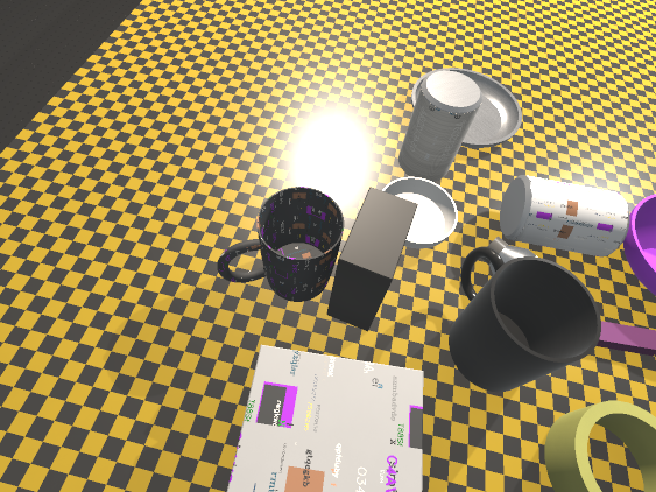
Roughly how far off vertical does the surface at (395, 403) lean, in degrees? About 90 degrees.
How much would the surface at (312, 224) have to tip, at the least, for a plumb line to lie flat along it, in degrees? About 3 degrees.
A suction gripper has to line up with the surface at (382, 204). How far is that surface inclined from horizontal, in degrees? About 0 degrees.
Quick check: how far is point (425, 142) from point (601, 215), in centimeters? About 20 cm.
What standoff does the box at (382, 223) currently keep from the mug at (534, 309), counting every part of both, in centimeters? About 6 cm.
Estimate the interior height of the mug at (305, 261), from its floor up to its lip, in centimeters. About 9 cm.
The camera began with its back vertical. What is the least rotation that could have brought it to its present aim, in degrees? About 60 degrees.
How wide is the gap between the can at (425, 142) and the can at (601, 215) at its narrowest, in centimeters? About 7 cm.
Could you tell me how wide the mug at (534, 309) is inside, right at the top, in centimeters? About 8 cm.
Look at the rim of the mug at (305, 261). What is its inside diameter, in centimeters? About 7 cm.
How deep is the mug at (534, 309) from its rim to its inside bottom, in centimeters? About 10 cm.
